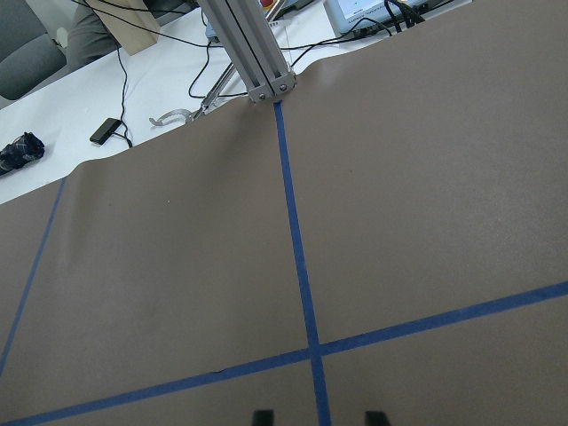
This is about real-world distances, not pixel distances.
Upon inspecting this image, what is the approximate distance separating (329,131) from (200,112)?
395mm

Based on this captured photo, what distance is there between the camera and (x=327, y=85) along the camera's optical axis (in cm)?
55.7

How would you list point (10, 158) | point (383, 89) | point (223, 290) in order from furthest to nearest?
point (10, 158), point (383, 89), point (223, 290)

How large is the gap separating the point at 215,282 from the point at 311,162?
17.8cm

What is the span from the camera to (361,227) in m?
0.409

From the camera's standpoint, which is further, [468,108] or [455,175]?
[468,108]

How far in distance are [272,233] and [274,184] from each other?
0.233 ft

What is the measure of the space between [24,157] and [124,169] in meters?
0.541

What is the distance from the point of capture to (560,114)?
15.37 inches

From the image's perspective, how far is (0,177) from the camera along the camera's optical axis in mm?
1048

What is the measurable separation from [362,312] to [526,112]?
0.260 m

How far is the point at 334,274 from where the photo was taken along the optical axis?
39.0 centimetres

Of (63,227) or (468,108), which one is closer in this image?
(468,108)

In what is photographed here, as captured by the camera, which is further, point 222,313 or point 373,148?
point 373,148

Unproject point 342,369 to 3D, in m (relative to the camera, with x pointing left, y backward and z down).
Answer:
(-0.048, -0.338, 0.131)

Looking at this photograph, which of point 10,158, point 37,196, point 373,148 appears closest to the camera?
point 373,148

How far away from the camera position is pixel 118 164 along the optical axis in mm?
659

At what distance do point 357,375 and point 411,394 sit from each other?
44 millimetres

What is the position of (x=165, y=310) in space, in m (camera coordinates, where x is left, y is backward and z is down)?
(0.130, -0.449, 0.108)

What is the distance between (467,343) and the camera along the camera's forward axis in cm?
31.2

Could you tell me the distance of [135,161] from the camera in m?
0.645

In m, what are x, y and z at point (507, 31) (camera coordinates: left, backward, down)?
(-0.263, -0.481, -0.212)

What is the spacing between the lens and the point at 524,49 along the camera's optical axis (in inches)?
17.93
